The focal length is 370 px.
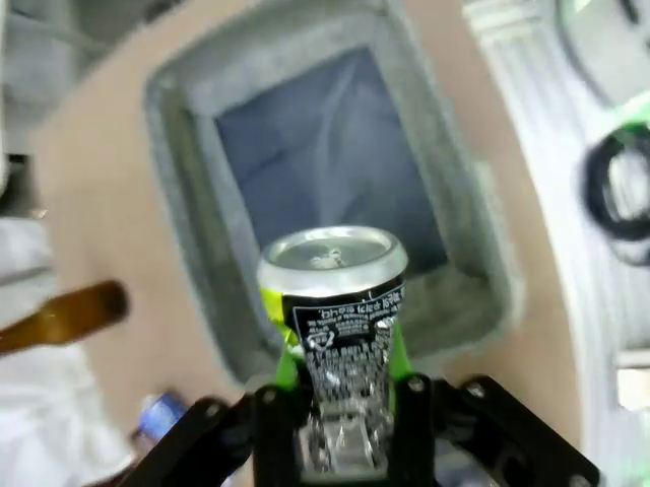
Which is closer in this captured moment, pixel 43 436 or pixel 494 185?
pixel 494 185

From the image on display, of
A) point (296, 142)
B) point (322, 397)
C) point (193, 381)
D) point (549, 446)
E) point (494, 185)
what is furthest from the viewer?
point (193, 381)

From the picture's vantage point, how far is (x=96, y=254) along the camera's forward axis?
0.404 meters

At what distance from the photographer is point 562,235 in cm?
39.7

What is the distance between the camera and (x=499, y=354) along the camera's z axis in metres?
0.301

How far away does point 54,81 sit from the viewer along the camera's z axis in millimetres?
1195

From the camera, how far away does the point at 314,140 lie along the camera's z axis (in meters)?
0.315

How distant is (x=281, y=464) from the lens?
0.079 m

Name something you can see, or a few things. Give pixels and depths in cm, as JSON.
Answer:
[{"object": "black can", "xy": [340, 316], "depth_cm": 11.2}]

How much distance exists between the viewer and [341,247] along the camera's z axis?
128 millimetres

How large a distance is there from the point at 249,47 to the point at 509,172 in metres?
0.252

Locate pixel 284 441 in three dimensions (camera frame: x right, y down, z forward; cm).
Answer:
(-1.1, 5.0, 8.6)

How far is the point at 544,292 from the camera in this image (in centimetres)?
28.5

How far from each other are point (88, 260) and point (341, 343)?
0.430 m

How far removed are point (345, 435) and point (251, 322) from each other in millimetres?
232

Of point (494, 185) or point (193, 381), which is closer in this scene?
point (494, 185)

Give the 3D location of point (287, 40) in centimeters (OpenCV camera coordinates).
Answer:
(-3.5, -18.8, 29.3)

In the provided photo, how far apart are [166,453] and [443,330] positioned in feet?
0.717
